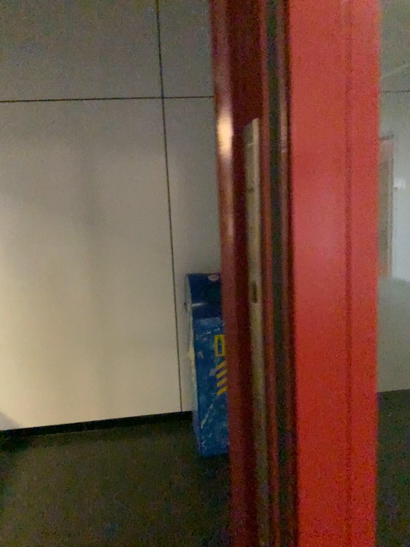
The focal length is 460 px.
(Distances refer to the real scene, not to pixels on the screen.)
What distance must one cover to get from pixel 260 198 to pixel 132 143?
2.70 m

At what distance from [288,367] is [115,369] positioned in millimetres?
2908

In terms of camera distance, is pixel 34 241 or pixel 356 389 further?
pixel 34 241

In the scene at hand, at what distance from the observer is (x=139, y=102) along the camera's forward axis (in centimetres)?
282

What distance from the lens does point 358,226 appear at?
28cm

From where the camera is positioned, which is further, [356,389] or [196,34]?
[196,34]

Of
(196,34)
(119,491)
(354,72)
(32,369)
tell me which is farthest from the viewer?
(32,369)

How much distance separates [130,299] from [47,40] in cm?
165

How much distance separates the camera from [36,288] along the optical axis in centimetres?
293

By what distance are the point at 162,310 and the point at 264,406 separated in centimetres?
273

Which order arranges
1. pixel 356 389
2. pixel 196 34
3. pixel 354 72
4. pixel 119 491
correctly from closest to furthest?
pixel 354 72
pixel 356 389
pixel 119 491
pixel 196 34

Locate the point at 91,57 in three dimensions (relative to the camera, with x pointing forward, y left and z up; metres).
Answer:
(2.76, 0.68, 1.27)

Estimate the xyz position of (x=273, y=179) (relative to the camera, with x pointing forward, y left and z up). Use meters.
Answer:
(0.29, -0.04, 0.06)

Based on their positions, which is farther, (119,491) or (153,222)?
(153,222)

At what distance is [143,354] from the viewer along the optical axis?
306cm

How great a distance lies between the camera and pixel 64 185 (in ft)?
9.35

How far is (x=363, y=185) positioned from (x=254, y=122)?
78mm

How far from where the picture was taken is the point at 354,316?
0.29 m

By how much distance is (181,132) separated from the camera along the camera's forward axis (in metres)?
2.89

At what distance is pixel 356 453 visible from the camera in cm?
30

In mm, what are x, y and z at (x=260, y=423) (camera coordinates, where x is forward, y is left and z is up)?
(330, -41, -113)

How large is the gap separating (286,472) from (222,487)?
2292mm

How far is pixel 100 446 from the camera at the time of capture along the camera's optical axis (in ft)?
9.39
